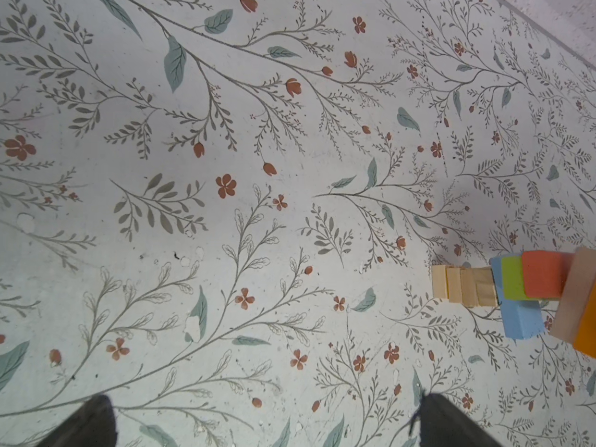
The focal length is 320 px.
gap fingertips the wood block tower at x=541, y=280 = 22.9 cm
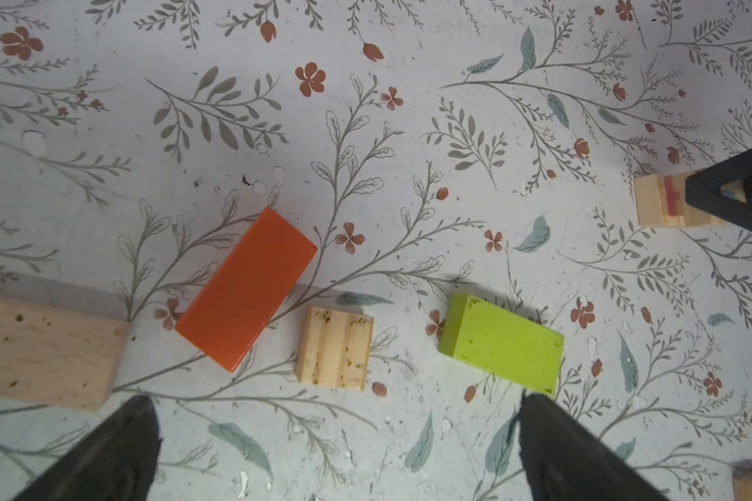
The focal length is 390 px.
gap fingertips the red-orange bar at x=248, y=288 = 8.2 cm
